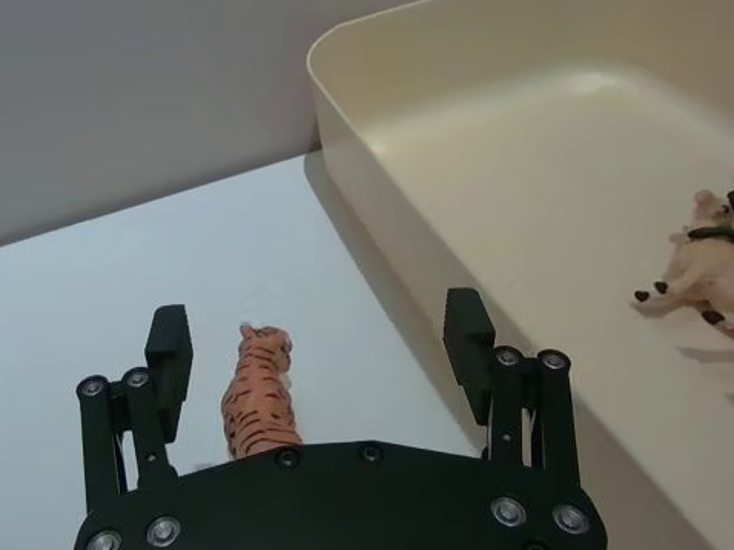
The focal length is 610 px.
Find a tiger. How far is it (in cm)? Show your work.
Location: (257, 394)
Endpoints: (224, 393), (290, 386)
Apparent size = √((290 − 224)² + (393 − 386)²) = 66 px
Real size ≈ 2.3 cm
Distance = focal length × real size ÷ apparent size = 610 × 2.3 ÷ 66 = 21.3 cm
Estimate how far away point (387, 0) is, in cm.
35.7
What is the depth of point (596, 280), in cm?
28.7
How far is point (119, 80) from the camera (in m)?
0.325
